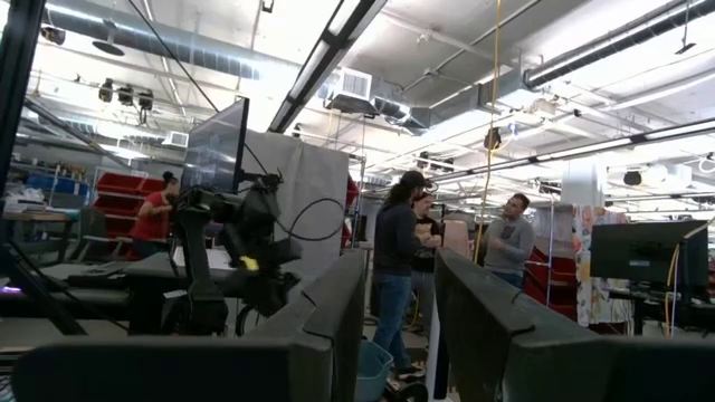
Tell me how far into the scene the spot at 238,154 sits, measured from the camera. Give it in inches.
Estimated at 41.2 in.
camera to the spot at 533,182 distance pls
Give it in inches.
It's about 215.3 in away.
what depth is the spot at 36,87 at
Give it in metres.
About 4.690 m.
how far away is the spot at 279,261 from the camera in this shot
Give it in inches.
The camera is 24.1 in from the spot at 279,261.
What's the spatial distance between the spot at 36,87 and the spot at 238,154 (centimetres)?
Somewhere around 553.6 cm.
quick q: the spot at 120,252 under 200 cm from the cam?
no
